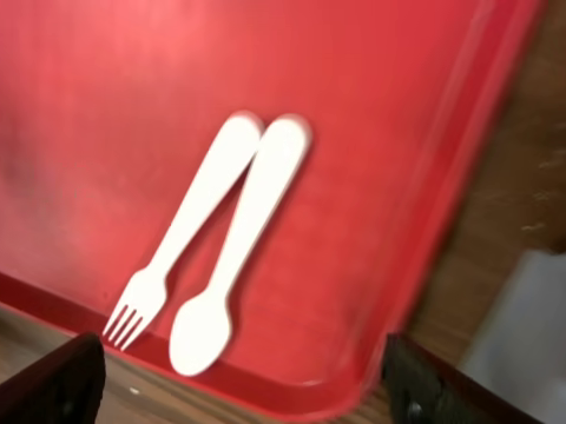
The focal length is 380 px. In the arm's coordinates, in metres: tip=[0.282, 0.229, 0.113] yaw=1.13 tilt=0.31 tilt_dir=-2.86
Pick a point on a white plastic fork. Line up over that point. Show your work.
White plastic fork: pixel (231, 151)
Going straight down, the gripper lands at: (290, 231)
Error right in the picture ≈ -0.032 m
Error up in the picture ≈ 0.045 m
Picture right, in the arm's axes = (cos(yaw), sin(yaw)) = (cos(1.13), sin(1.13)) = (0.427, 0.904)
Picture up, in the arm's axes = (-sin(yaw), cos(yaw)) = (-0.904, 0.427)
Move = error right × picture right + error up × picture up = -0.032 × (0.427, 0.904) + 0.045 × (-0.904, 0.427) = (-0.054, -0.010) m
Goal = tip + move = (0.282, 0.229) + (-0.054, -0.010) = (0.228, 0.219) m
Length of the move = √((-0.054)² + (-0.010)²) = 0.055 m
Lined up before the move (within 0.02 m)? 0.055 ≥ 0.02, so no
